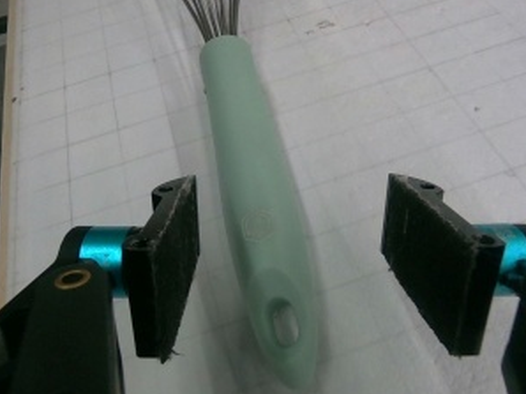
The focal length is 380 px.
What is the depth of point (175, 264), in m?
0.080
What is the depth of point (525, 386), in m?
0.060
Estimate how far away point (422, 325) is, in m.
0.119
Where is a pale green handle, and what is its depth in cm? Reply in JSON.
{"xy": [258, 191], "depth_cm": 10.9}
